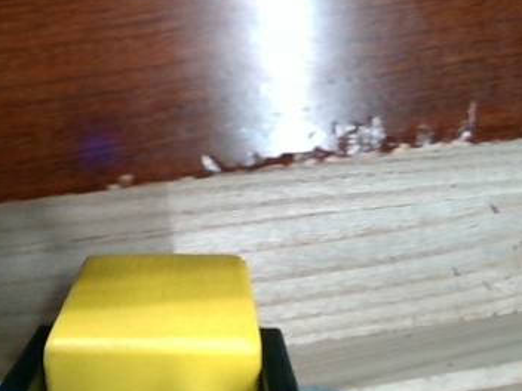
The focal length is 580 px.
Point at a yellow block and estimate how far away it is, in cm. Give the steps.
Pixel: (153, 347)
Endpoints: (46, 379), (257, 379)
Span in pixels = 257 - 46 = 211 px
Physical span ≈ 4.9 cm
Depth = focal length · physical span / span in pixels = 580 · 4.9 / 211 = 13.5 cm
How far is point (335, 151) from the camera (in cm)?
14.3
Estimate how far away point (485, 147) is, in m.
0.24
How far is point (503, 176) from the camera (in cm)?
24.4
